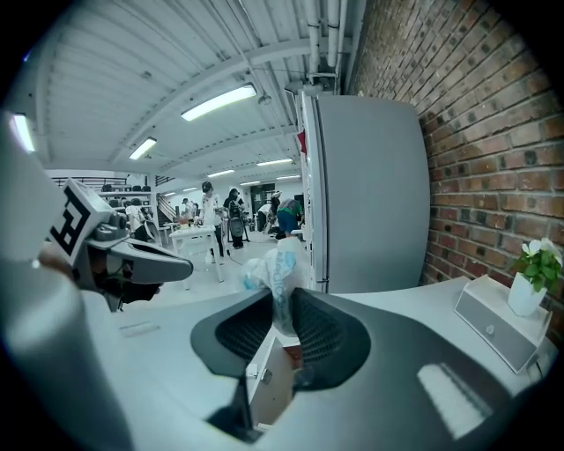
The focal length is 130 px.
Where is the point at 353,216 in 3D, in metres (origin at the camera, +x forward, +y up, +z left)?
(0.483, 0.032, -0.274)

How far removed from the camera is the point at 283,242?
0.372ft

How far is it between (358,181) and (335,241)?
252 millimetres

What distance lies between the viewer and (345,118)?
1.395 ft

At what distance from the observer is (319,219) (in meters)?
0.505

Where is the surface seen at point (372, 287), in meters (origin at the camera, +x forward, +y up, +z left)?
(0.508, -0.288, -0.405)

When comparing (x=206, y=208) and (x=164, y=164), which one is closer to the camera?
(x=206, y=208)

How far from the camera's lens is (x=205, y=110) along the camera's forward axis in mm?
1410

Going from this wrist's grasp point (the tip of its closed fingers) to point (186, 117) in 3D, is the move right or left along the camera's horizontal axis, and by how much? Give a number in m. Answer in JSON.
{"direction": "left", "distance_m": 1.472}

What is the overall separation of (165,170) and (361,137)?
581.6 cm

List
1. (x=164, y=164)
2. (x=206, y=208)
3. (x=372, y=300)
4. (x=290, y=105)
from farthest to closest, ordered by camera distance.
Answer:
(x=164, y=164)
(x=206, y=208)
(x=290, y=105)
(x=372, y=300)

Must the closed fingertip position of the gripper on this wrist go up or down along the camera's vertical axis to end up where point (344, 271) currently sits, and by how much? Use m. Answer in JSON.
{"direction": "down", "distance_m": 0.149}

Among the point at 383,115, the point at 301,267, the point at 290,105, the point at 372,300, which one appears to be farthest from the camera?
the point at 290,105

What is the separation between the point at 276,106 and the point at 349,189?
2.606 m

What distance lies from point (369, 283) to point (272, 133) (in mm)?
3519

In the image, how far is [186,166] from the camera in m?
3.720

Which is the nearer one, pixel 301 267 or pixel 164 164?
pixel 301 267

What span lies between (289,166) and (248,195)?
1.543 meters

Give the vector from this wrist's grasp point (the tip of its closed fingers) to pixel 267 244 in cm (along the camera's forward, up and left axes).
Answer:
(339.6, -48.0, 41.4)

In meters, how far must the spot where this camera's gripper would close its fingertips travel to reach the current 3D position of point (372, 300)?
0.372

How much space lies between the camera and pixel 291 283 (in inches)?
3.90

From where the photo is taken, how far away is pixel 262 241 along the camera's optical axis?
12.257ft

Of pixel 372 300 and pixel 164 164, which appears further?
pixel 164 164

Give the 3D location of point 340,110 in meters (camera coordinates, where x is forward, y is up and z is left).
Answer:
(0.422, 0.466, -0.234)

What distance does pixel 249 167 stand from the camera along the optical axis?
3886mm

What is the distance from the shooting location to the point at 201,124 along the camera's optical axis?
2.204 meters

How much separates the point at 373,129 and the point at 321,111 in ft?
0.733
